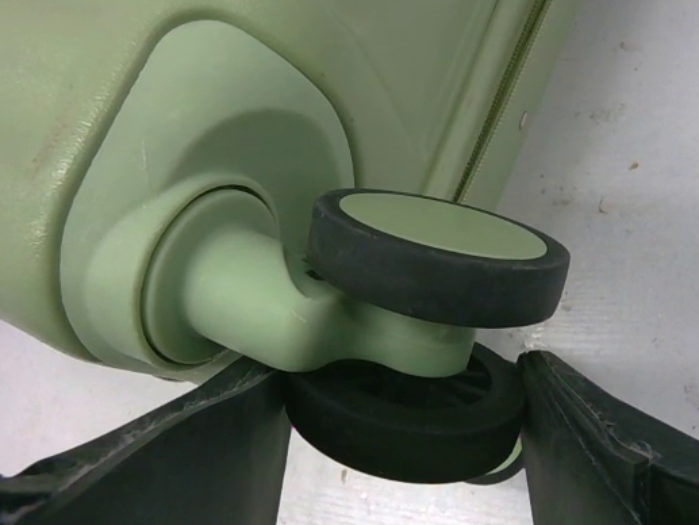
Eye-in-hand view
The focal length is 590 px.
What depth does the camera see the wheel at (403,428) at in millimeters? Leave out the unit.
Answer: 101
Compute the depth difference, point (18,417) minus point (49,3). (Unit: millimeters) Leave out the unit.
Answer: 311
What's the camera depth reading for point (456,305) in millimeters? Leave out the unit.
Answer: 97
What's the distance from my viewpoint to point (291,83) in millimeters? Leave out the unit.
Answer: 126
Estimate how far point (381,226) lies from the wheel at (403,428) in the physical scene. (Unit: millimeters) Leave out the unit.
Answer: 36
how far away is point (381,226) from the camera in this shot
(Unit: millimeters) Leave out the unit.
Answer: 105
